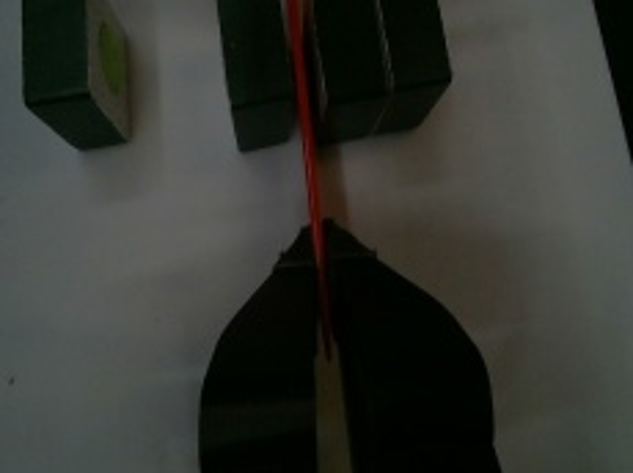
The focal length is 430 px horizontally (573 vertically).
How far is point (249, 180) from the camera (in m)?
0.147
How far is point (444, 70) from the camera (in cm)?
11.9
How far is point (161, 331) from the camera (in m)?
0.139
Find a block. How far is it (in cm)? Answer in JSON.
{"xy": [75, 53], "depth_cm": 11.7}
